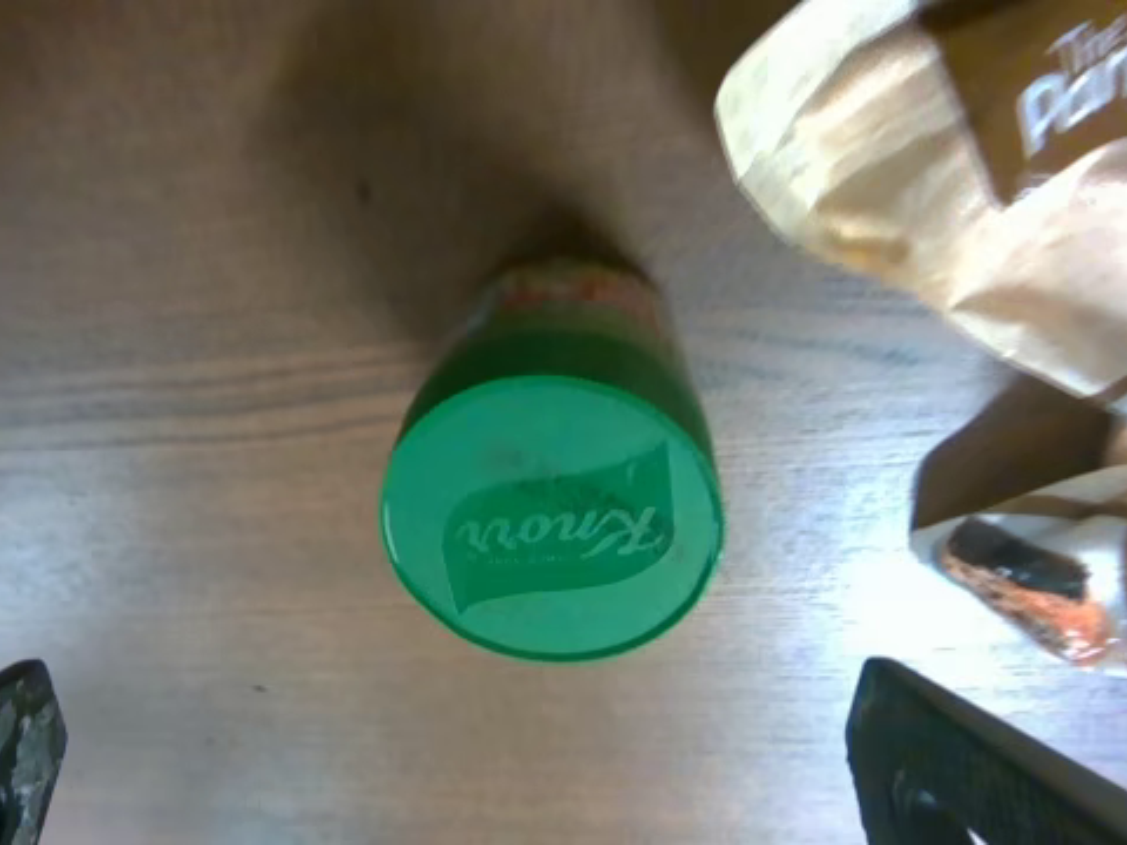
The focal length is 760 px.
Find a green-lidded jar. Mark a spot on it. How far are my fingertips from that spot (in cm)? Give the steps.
Where the fingertips would meet: pixel (458, 700), depth: about 9.5 cm
Green-lidded jar: pixel (548, 508), depth: about 14.3 cm
Forward = object depth - fingertip depth = 14.3 - 9.5 = 4.8 cm
Right of the fingertips: about 1.7 cm
Down from the fingertips: about -1.8 cm
Straight-line distance = sqrt(forward^2 + right^2 + down^2) = sqrt(4.8^2 + 1.7^2 + (-1.8)^2) = 5.4 cm
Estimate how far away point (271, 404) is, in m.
0.241
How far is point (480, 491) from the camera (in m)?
0.144
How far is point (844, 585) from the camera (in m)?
0.236
